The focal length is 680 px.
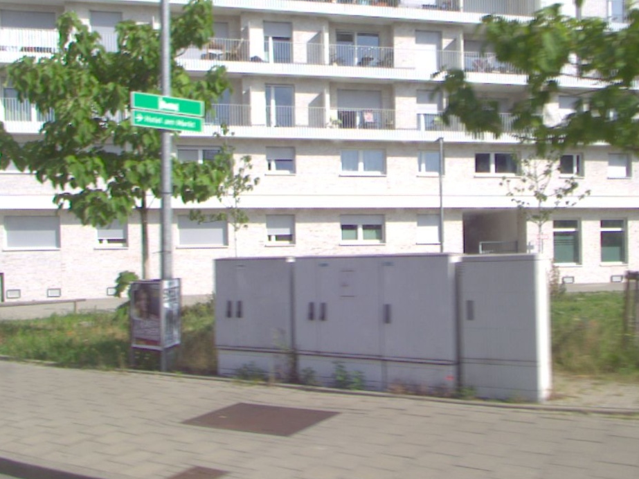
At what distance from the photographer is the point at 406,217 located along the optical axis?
1298 inches

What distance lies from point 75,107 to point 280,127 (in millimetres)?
20183

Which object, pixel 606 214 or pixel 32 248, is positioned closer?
pixel 32 248

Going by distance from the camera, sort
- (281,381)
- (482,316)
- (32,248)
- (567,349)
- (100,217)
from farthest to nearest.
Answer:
1. (32,248)
2. (100,217)
3. (567,349)
4. (281,381)
5. (482,316)

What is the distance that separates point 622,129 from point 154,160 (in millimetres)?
7805

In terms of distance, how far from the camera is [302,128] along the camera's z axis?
3104 cm

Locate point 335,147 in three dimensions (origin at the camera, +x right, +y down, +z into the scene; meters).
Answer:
(0.77, -4.09, 31.91)

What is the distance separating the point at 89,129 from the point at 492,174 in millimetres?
25720

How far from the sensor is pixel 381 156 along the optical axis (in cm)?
3271

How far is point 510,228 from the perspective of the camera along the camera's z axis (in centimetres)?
3603

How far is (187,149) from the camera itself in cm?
3074

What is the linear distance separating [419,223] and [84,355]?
82.2 ft

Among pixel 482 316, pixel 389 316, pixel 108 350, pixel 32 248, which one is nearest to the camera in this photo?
pixel 482 316

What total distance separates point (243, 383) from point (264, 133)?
23.7 m

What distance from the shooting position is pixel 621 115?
272 inches

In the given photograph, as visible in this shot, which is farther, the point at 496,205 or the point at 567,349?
the point at 496,205

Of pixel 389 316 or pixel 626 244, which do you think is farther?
pixel 626 244

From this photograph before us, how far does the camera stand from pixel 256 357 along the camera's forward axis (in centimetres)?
816

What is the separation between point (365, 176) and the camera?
1264 inches

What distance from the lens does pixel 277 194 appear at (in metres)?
31.2

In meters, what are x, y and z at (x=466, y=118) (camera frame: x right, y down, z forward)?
(1.81, -1.42, 8.31)

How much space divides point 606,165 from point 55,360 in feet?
102

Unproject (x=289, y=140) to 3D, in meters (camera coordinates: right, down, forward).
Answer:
(-1.35, -4.33, 31.51)
